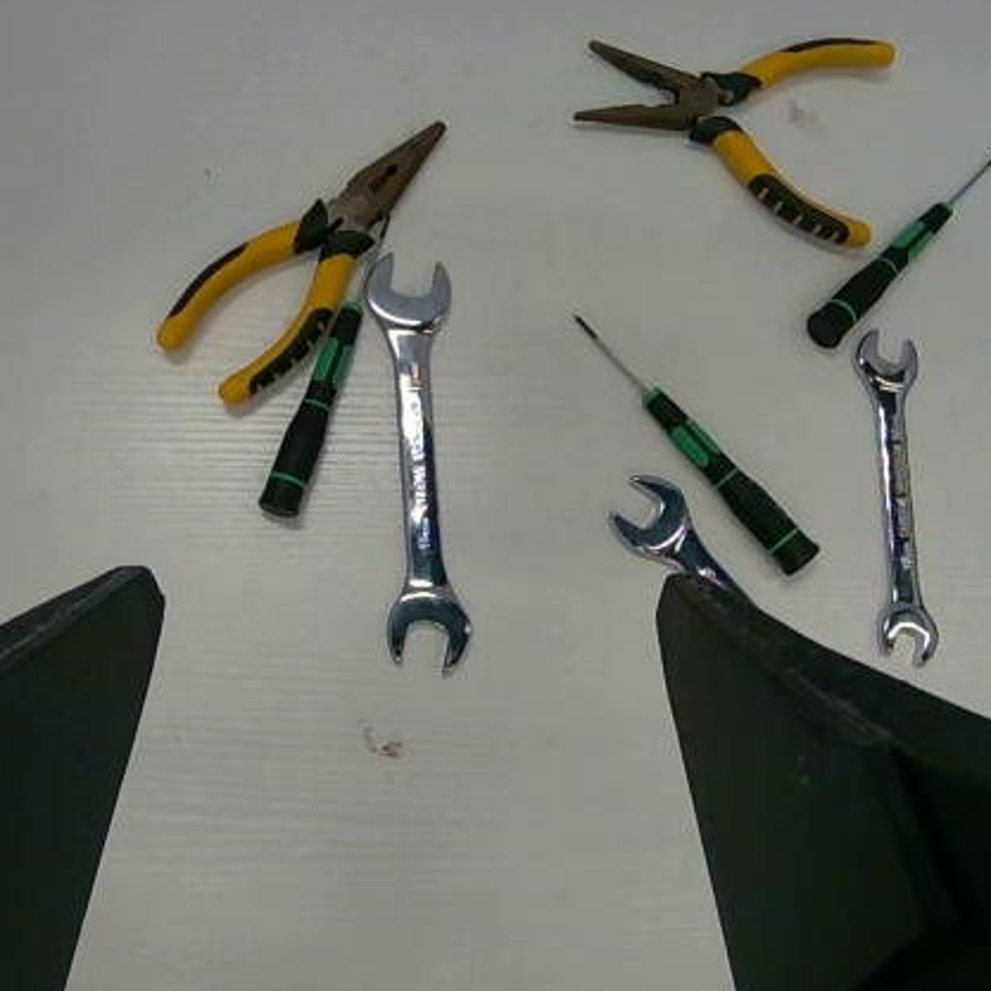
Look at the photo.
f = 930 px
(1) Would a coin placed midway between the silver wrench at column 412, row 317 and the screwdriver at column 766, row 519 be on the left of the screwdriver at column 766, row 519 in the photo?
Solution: yes
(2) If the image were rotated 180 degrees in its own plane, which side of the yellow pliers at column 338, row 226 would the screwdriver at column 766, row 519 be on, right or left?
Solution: left
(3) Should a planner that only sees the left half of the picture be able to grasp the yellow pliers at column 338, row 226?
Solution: yes
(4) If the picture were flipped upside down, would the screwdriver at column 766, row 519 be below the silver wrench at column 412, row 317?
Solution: no
